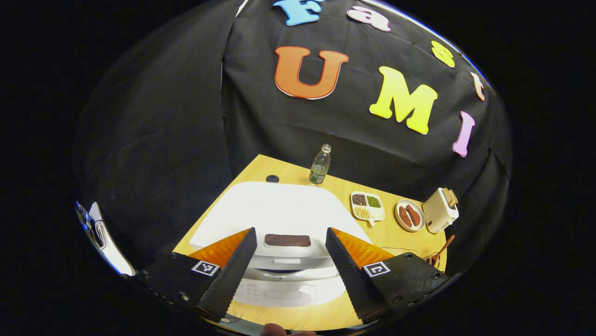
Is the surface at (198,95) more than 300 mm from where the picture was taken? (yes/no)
yes
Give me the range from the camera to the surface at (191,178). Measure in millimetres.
I'd estimate 573 mm.
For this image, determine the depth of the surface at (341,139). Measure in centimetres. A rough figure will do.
That's 62 cm.
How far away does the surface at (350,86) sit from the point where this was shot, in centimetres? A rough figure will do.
Around 49 cm.
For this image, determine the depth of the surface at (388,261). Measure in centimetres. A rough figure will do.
About 7 cm from the camera.
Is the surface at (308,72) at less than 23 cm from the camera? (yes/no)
no
